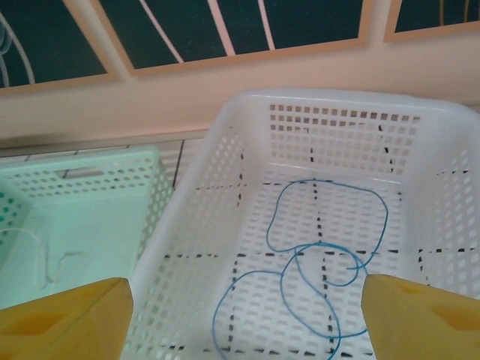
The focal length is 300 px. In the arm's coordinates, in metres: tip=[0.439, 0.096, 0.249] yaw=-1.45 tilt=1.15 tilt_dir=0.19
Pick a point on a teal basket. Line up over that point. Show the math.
Teal basket: pixel (80, 215)
Where the gripper would land: below the picture
Gap right in the picture ≈ -0.280 m
Gap up in the picture ≈ 0.203 m
Picture right, in the arm's axes = (cos(yaw), sin(yaw)) = (cos(-1.45), sin(-1.45)) = (0.121, -0.993)
Picture up, in the arm's axes = (-sin(yaw), cos(yaw)) = (0.993, 0.121)
Move = gap right × picture right + gap up × picture up = -0.280 × (0.121, -0.993) + 0.203 × (0.993, 0.121) = (0.168, 0.303) m
New position = tip + move = (0.439, 0.096) + (0.168, 0.303) = (0.607, 0.399) m
Distance to move = √(0.168² + 0.303²) = 0.346 m
Lined up before the move (within 0.02 m)? 0.346 ≥ 0.02, so no
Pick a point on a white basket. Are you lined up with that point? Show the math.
White basket: pixel (406, 148)
Where the gripper would land: below the picture
Gap right in the picture ≈ 0.157 m
Gap up in the picture ≈ 0.206 m
Picture right, in the arm's axes = (cos(yaw), sin(yaw)) = (cos(-1.45), sin(-1.45)) = (0.121, -0.993)
Picture up, in the arm's axes = (-sin(yaw), cos(yaw)) = (0.993, 0.121)
Move = gap right × picture right + gap up × picture up = 0.157 × (0.121, -0.993) + 0.206 × (0.993, 0.121) = (0.224, -0.131) m
New position = tip + move = (0.439, 0.096) + (0.224, -0.131) = (0.663, -0.035) m
Distance to move = √(0.224² + (-0.131)²) = 0.259 m
Lined up (within 0.02 m)? 0.259 ≥ 0.02, so no
